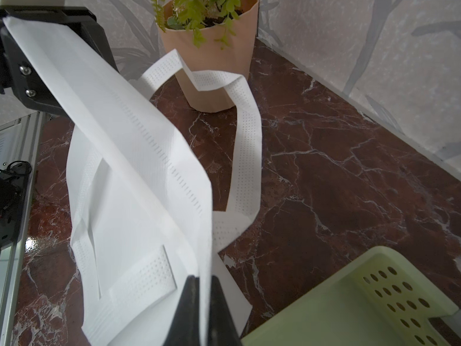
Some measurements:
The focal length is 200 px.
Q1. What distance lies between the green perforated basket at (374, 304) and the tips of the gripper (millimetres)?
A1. 274 mm.

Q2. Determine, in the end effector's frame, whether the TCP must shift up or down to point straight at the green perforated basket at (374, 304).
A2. Down.

